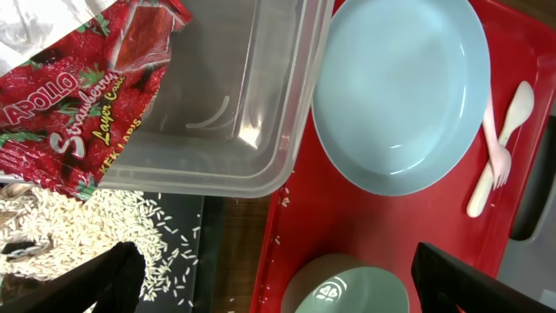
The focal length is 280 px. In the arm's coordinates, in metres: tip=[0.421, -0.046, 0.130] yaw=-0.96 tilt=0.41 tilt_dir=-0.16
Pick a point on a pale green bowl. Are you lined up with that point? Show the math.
Pale green bowl: pixel (347, 291)
Spot straight below the gripper: (227, 172)
Gap right in the image ≈ 0.119 m
Gap up in the image ≈ -0.132 m
Image right, in the arm's axes = (cos(yaw), sin(yaw)) = (cos(-0.96), sin(-0.96)) = (0.574, -0.819)
Image up, in the arm's axes = (-sin(yaw), cos(yaw)) = (0.819, 0.574)
Move = gap right · image right + gap up · image up = 0.119 · (0.574, -0.819) + (-0.132) · (0.819, 0.574) = (-0.040, -0.173) m
Goal = tip + move = (0.421, -0.046) + (-0.040, -0.173) = (0.381, -0.219) m
Length of the move = √((-0.040)² + (-0.173)²) = 0.178 m
Lined up (within 0.02 m)? 0.178 ≥ 0.02, so no
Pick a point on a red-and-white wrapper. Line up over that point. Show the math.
Red-and-white wrapper: pixel (82, 96)
Spot straight below the gripper: (227, 172)
Gap right in the image ≈ -0.068 m
Gap up in the image ≈ 0.054 m
Image right, in the arm's axes = (cos(yaw), sin(yaw)) = (cos(-0.96), sin(-0.96)) = (0.574, -0.819)
Image up, in the arm's axes = (-sin(yaw), cos(yaw)) = (0.819, 0.574)
Move = gap right · image right + gap up · image up = -0.068 · (0.574, -0.819) + 0.054 · (0.819, 0.574) = (0.005, 0.087) m
Goal = tip + move = (0.421, -0.046) + (0.005, 0.087) = (0.426, 0.041) m
Length of the move = √(0.005² + 0.087²) = 0.087 m
Lined up already (within 0.02 m)? 0.087 ≥ 0.02, so no
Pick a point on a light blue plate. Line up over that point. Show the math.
Light blue plate: pixel (400, 87)
Spot straight below the gripper: (227, 172)
Gap right in the image ≈ 0.158 m
Gap up in the image ≈ 0.072 m
Image right, in the arm's axes = (cos(yaw), sin(yaw)) = (cos(-0.96), sin(-0.96)) = (0.574, -0.819)
Image up, in the arm's axes = (-sin(yaw), cos(yaw)) = (0.819, 0.574)
Move = gap right · image right + gap up · image up = 0.158 · (0.574, -0.819) + 0.072 · (0.819, 0.574) = (0.150, -0.088) m
Goal = tip + move = (0.421, -0.046) + (0.150, -0.088) = (0.571, -0.134) m
Length of the move = √(0.150² + (-0.088)²) = 0.174 m
Lined up already (within 0.02 m)? 0.174 ≥ 0.02, so no
